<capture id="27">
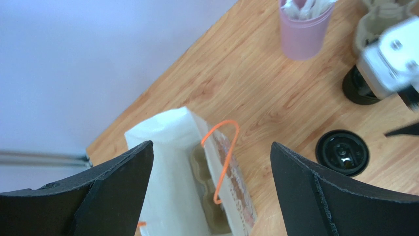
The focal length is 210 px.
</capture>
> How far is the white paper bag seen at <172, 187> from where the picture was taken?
40.8 cm, roughly.
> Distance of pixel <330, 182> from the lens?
Approximately 7.7 cm.
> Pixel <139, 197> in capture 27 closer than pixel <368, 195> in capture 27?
no
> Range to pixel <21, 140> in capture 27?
Estimated at 53.5 cm.
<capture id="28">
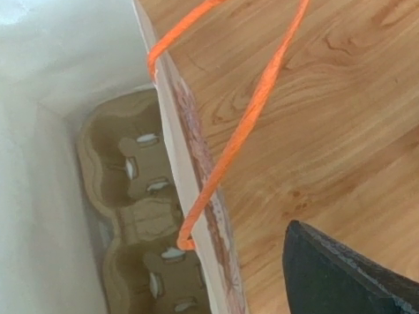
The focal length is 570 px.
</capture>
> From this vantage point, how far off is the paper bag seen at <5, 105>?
About 35.3 cm.
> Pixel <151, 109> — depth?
The depth is 49.1 cm.
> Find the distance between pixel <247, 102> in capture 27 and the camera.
Roughly 56.8 cm from the viewpoint.
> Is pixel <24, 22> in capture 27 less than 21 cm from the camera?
no
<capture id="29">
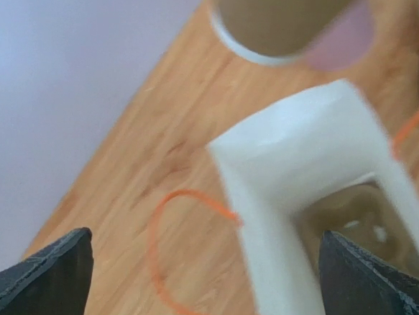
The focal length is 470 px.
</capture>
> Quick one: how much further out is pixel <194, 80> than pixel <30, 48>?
Around 12.3 cm, I think.
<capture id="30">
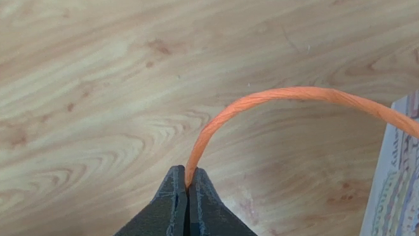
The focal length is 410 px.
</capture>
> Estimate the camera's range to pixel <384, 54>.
Roughly 38.3 cm.
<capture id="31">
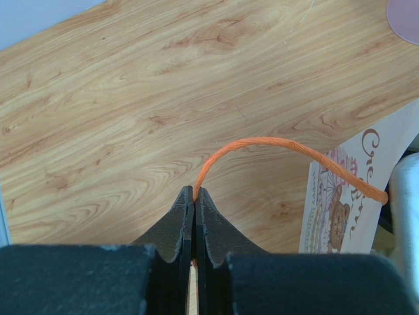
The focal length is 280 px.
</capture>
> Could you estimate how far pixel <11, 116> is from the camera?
Maybe 46.9 cm.
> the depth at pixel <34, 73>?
It's about 47.7 cm away.
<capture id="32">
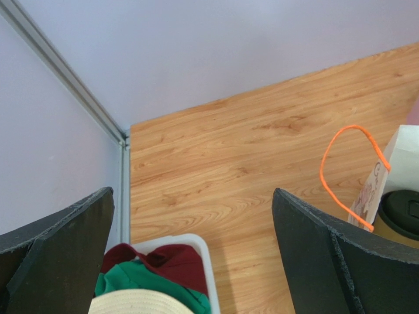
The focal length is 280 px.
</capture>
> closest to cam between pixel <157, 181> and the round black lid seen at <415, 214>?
The nearer one is the round black lid seen at <415, 214>.
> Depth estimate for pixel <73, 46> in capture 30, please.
The camera is 43.6 cm from pixel <73, 46> in capture 30.
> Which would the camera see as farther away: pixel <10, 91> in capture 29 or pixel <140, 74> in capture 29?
Pixel <140, 74> in capture 29, it's more distant.
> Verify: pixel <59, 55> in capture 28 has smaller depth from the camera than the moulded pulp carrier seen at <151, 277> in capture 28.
yes
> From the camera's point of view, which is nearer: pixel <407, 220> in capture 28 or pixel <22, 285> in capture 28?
It's pixel <22, 285> in capture 28.
